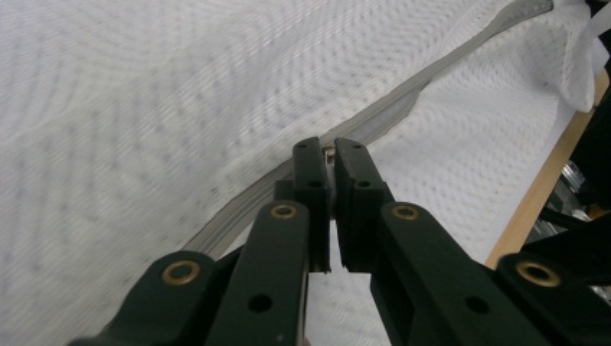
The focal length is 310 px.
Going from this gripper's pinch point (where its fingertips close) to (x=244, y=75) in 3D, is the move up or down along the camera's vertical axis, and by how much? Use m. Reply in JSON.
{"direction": "up", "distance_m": 0.046}

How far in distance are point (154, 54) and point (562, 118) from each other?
28.9cm

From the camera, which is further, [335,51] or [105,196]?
[335,51]

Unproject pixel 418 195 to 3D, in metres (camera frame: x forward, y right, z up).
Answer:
(0.158, 0.057, -0.011)

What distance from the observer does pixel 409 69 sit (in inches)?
7.04

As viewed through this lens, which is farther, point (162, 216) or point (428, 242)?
point (162, 216)

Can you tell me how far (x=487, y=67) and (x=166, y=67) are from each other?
195 mm

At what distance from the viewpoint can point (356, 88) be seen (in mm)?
163

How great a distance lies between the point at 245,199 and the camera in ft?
0.362

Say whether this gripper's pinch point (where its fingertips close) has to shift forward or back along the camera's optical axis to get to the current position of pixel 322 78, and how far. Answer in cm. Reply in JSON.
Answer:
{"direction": "forward", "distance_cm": 4.7}

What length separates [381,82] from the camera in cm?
16.9

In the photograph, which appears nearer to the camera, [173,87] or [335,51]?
[173,87]

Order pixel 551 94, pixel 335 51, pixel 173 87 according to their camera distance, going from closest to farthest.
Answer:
pixel 173 87, pixel 335 51, pixel 551 94

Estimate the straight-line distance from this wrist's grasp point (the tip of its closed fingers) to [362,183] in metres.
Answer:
0.028

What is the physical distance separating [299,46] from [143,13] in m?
0.071

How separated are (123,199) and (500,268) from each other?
10.9 centimetres

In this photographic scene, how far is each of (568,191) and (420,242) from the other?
1924 mm

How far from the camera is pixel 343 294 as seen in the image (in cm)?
12.5

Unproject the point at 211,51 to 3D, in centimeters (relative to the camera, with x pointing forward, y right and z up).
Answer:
(13.7, -4.1, 5.4)

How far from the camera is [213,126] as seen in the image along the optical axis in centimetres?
12.7

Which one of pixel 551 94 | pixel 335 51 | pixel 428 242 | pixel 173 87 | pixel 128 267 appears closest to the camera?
pixel 428 242

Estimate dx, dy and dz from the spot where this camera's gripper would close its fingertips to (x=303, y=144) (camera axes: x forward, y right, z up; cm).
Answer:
(0.0, -1.1, 1.2)

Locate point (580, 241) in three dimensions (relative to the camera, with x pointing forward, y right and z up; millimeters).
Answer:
(386, 341, -85)

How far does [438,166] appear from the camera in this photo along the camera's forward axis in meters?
0.167

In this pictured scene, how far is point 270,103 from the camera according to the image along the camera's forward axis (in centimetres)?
14.4

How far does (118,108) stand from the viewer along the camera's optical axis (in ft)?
0.370

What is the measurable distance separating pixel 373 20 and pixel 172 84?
125 millimetres
